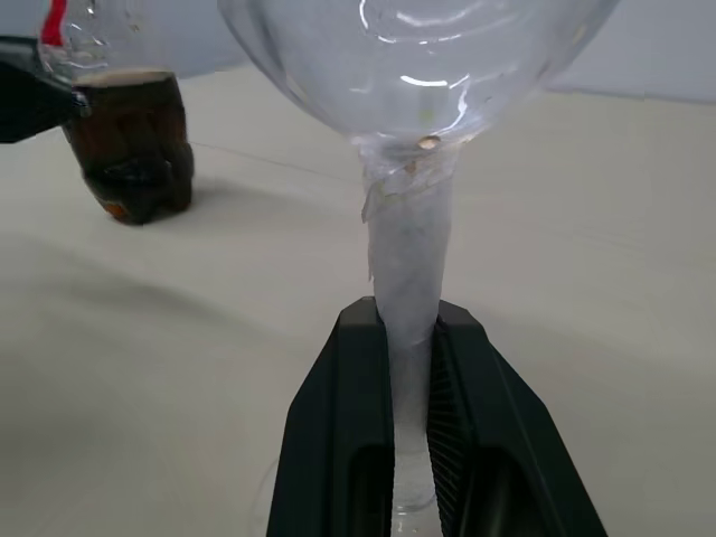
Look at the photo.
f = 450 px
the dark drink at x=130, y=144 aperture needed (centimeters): 6.6
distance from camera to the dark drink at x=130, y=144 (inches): 10.6
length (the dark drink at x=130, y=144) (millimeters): 94
